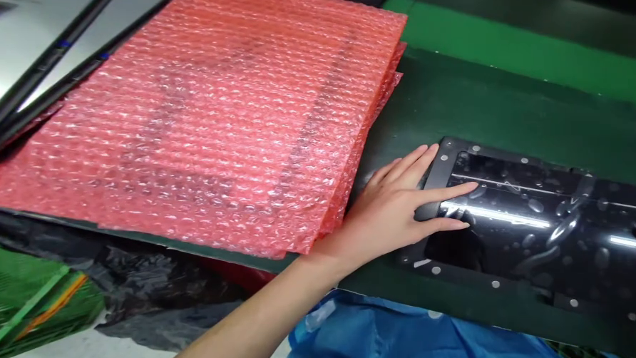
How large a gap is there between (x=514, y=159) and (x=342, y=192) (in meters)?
0.200

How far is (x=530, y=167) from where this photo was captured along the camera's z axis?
0.199m

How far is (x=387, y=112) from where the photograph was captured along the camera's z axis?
0.910ft

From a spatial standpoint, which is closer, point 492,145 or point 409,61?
point 492,145

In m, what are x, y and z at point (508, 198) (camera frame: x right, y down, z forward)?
(0.190, 0.031, 0.199)

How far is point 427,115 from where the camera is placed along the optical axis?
0.262m

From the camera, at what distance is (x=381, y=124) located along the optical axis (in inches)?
10.92

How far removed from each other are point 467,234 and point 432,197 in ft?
0.208

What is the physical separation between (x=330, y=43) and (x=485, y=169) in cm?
22.2

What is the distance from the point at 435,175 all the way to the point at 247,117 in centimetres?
18.3

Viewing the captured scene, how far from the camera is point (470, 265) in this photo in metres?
0.204

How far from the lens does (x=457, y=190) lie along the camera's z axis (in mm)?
211

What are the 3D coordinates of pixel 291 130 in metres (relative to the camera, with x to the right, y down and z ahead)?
(-0.018, -0.048, 0.192)

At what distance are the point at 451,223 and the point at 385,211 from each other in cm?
7.1

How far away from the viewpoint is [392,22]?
200 mm

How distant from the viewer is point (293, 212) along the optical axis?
177 millimetres

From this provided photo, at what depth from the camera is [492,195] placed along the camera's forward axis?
0.675 feet

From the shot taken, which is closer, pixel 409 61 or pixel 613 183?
pixel 613 183

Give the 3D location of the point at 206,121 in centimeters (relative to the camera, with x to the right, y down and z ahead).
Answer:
(-7.4, -5.5, 20.6)

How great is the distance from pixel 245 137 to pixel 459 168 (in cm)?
20.0
